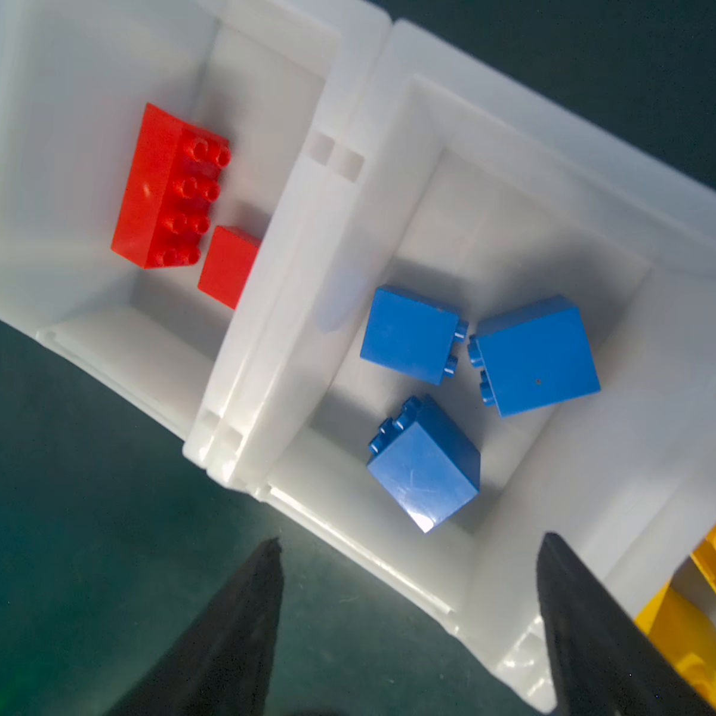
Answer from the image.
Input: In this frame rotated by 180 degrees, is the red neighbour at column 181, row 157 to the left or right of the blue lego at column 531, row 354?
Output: right
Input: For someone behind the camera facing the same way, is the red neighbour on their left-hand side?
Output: yes
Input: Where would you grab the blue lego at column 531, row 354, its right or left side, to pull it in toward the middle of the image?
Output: left
